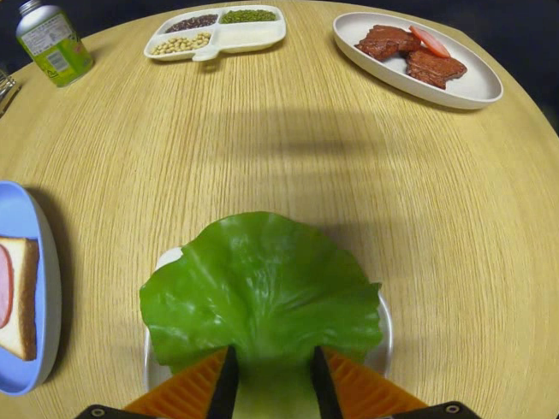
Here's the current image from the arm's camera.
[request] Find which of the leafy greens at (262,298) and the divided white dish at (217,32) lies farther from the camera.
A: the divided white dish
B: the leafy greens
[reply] A
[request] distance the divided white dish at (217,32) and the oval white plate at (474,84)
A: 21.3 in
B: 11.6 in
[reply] B
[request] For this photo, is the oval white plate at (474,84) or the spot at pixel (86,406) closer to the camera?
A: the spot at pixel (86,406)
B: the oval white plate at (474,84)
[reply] A
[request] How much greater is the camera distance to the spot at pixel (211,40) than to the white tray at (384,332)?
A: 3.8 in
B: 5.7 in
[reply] A
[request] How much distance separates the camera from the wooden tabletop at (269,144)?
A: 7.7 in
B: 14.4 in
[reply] A
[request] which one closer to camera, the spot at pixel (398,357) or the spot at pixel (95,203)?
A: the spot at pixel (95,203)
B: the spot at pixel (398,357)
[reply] B
